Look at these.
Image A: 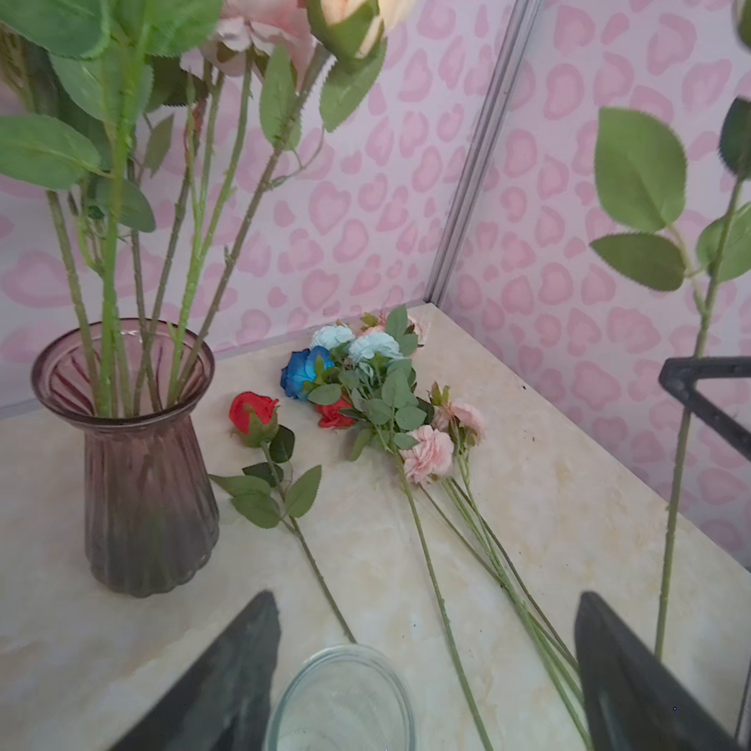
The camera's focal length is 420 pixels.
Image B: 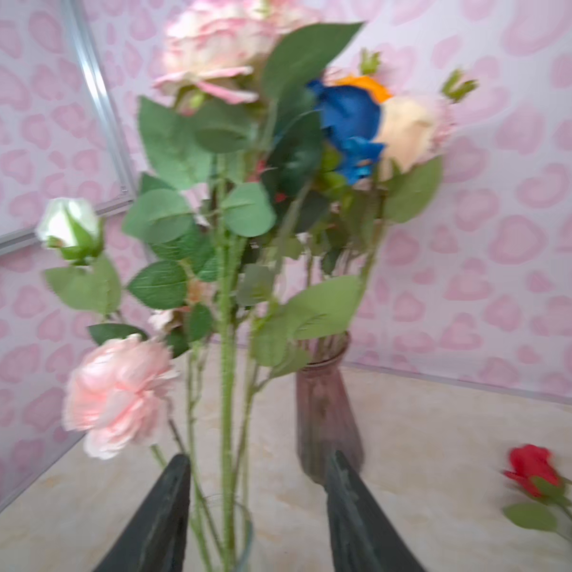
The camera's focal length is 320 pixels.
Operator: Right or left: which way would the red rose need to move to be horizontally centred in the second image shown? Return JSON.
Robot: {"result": "left"}
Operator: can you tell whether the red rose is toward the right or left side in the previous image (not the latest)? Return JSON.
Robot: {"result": "left"}
